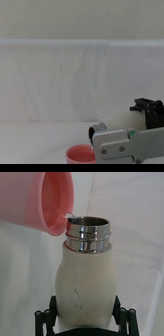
> Compute the depth of the thermos at (85, 281) in camera coordinates.
It's roughly 127 mm from the lens.
> Estimate depth: the cup lid at (23, 201).
It's roughly 102 mm from the lens.
> From this vantage point, how far off is pixel (162, 266)?
Close to 436 mm.
